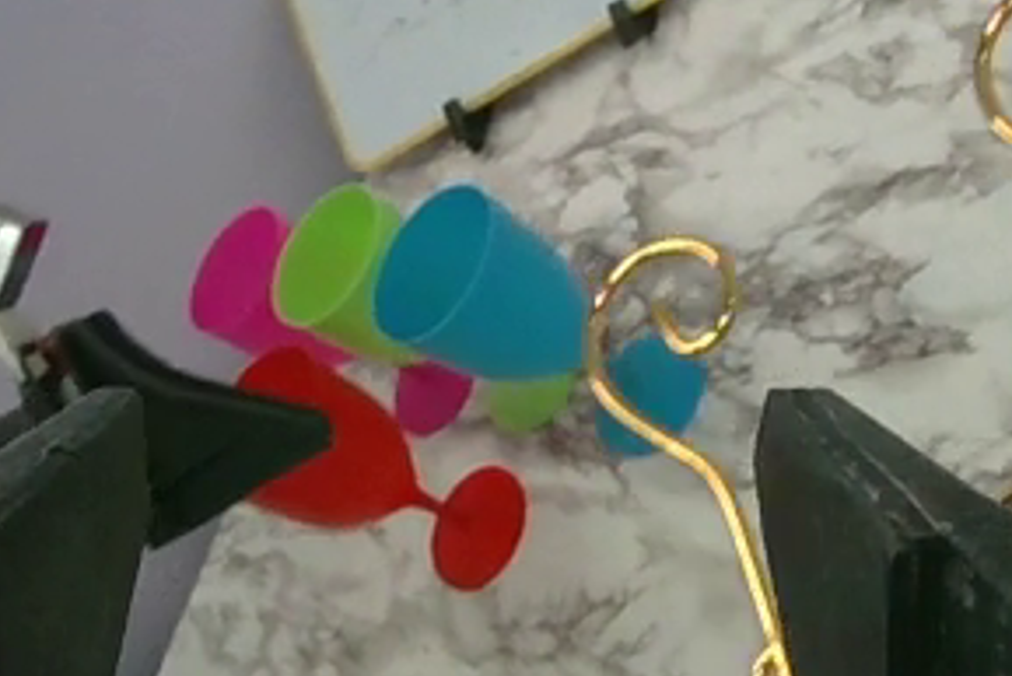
**Question:** Longest visible extent of the blue cup seen at (x=477, y=288)? A rough figure will do.
**Answer:** approx. 109 mm

**Question:** Jaw opening for the blue cup seen at (x=477, y=288)? A rough figure will do.
**Answer:** approx. 74 mm

**Question:** Can you tell how far the gold spiral hook seen at (x=695, y=348) is from the camera? A rough figure will do.
**Answer:** approx. 715 mm

